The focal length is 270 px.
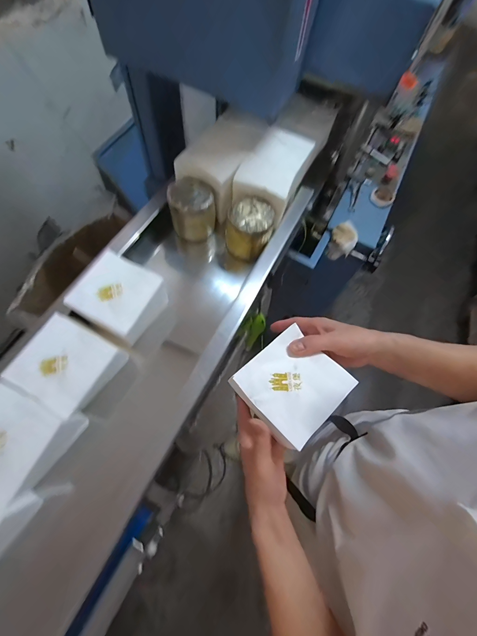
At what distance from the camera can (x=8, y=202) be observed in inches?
40.87

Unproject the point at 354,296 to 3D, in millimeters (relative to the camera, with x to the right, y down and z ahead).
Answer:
(720, -133, 1679)

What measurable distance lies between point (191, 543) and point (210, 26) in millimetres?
1612

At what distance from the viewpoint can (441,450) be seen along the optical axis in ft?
0.966

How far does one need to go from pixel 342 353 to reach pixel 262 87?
49.2cm

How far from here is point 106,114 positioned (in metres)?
1.087

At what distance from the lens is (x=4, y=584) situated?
1.456 feet

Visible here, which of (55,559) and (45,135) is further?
(45,135)

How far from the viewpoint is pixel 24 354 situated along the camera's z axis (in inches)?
15.44

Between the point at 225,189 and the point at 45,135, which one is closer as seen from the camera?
the point at 225,189

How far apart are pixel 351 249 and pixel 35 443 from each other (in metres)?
0.876

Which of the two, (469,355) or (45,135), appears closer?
(469,355)

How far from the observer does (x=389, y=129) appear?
1129mm

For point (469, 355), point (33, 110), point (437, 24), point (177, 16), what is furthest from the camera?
point (437, 24)

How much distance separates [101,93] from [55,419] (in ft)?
3.983

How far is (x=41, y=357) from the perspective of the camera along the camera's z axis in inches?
15.74

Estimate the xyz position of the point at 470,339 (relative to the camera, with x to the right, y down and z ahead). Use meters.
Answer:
(1.424, 0.134, 1.658)

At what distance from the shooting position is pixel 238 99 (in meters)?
0.525

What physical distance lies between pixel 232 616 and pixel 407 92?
231.4 centimetres

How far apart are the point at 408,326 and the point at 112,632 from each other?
1.979m

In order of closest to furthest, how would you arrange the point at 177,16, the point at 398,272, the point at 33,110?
the point at 177,16, the point at 33,110, the point at 398,272

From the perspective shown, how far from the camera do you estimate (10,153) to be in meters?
0.984

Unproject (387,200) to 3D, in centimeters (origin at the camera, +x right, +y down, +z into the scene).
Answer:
(49.8, -39.0, 89.9)
